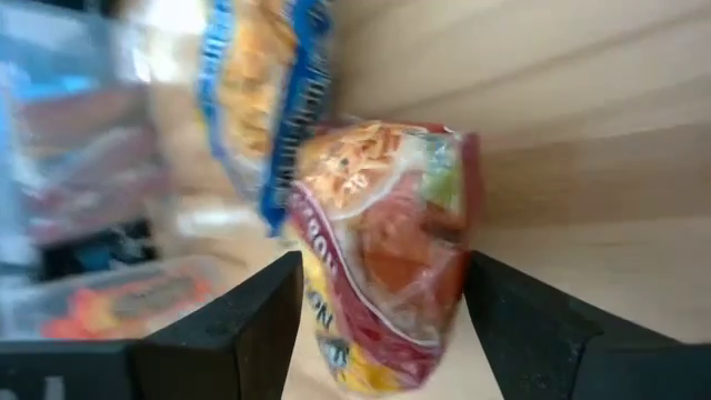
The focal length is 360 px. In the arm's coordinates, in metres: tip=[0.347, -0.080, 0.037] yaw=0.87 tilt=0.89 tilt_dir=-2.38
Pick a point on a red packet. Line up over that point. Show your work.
Red packet: pixel (383, 250)
Spot straight below the gripper: (387, 263)
Error right in the image: about 0.003 m
Error up in the image: about 0.007 m
Image right, in the arm's axes = (cos(yaw), sin(yaw)) = (cos(0.87), sin(0.87)) = (0.645, 0.764)
Image up, in the arm's axes = (-sin(yaw), cos(yaw)) = (-0.764, 0.645)
Move = error right * image right + error up * image up = 0.003 * (0.645, 0.764) + 0.007 * (-0.764, 0.645) = (-0.003, 0.007) m
New position = tip + move = (0.347, -0.080) + (-0.003, 0.007) = (0.344, -0.073) m
Length of the move = sqrt((-0.003)^2 + 0.007^2) = 0.008 m
Already lined up (within 0.02 m)? 0.008 < 0.02, so yes
